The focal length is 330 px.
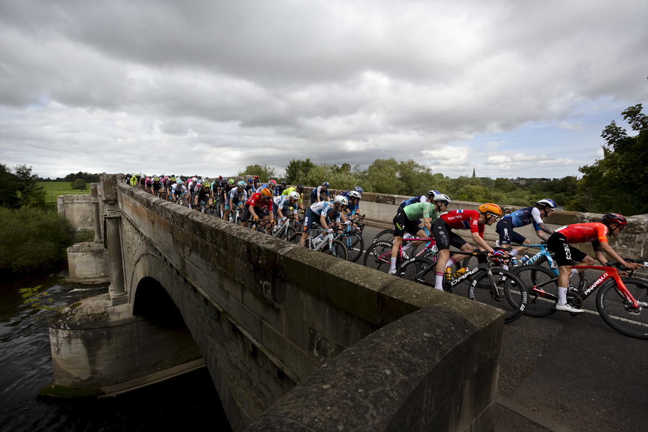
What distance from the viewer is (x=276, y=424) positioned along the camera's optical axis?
1244 mm

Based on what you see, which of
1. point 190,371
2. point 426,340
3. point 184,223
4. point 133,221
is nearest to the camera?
point 426,340

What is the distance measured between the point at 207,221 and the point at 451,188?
7551 cm

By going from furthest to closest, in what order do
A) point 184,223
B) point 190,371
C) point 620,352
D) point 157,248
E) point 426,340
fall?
point 190,371, point 157,248, point 184,223, point 620,352, point 426,340

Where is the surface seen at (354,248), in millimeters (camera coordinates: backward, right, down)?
(-8953, 829, 873)

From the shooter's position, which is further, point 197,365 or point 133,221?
point 197,365

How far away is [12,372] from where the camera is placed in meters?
17.5

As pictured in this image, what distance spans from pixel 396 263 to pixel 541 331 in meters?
2.93

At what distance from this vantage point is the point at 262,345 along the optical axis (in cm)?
401

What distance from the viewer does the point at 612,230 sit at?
4945 millimetres

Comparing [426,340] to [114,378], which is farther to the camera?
[114,378]

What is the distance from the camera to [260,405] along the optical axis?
4.27 metres

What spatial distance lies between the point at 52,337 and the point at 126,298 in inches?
117

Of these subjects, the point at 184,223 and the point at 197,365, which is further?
the point at 197,365

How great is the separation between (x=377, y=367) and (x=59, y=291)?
40477 millimetres

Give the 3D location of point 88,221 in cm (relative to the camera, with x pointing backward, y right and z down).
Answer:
(-5512, -3943, 95)

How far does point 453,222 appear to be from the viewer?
228 inches

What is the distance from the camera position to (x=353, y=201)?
9.04m

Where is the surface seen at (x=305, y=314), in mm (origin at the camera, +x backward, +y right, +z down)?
(-3172, -179, 943)

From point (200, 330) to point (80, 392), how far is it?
1228cm

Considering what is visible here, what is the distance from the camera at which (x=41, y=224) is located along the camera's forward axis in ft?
142

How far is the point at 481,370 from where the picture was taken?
81.9 inches

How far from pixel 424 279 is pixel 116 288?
15.6 m
